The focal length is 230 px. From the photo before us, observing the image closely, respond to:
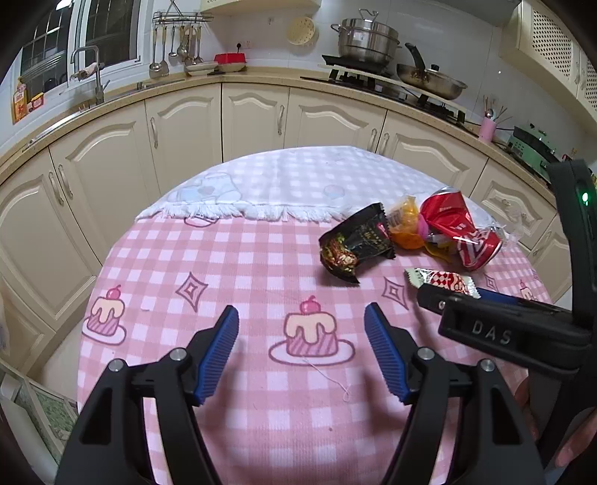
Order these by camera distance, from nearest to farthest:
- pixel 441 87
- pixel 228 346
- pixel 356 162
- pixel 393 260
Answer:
1. pixel 228 346
2. pixel 393 260
3. pixel 356 162
4. pixel 441 87

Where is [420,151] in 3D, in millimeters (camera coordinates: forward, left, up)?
(695, -435, 356)

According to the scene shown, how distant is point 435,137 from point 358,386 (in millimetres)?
825

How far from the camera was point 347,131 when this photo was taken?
2.612 feet

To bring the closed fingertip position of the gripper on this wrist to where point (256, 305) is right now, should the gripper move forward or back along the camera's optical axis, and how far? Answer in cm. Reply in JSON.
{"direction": "forward", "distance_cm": 2.5}

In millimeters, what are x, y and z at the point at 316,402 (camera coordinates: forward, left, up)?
(113, -9, -90)

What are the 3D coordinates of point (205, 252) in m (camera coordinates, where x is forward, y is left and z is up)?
(0.182, 0.080, -0.003)

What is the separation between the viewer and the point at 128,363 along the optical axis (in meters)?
0.105

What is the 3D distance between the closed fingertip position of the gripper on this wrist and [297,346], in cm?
2.9

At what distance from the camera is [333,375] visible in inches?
4.97

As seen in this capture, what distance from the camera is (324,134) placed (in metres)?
0.849

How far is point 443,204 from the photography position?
205 millimetres

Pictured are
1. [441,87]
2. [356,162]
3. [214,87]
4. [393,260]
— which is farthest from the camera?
[214,87]

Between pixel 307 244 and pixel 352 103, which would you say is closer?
pixel 307 244

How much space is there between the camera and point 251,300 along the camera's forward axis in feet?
0.516

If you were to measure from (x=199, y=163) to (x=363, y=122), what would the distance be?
83.3 cm

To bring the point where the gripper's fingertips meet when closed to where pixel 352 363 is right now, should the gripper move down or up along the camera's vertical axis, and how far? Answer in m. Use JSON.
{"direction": "down", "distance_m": 0.039}

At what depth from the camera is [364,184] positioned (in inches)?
11.61

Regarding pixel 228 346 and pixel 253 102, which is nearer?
pixel 228 346

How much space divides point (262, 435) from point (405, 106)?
2.890 feet

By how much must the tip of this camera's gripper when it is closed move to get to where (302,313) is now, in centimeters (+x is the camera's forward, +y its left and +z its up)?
(2.5, -0.2, -1.0)

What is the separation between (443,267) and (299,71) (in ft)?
4.949

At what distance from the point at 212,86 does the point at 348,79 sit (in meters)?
0.649

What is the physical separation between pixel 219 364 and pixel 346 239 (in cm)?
13.7

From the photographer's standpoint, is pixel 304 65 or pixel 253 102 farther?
pixel 304 65

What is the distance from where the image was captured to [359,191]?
28.0 centimetres

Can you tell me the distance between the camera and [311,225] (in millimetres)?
223
